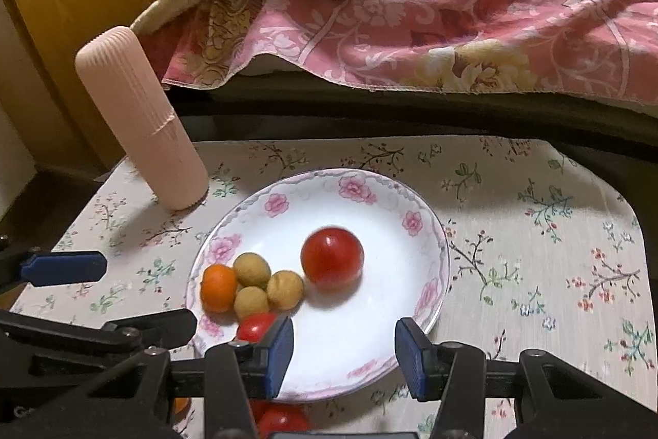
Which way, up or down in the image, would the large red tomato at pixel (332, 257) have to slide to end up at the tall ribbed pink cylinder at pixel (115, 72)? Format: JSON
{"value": "up"}
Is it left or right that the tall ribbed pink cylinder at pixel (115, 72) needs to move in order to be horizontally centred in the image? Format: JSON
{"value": "right"}
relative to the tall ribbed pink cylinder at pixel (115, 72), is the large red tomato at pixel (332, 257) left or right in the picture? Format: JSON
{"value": "right"}
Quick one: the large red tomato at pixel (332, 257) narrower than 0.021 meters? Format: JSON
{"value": false}
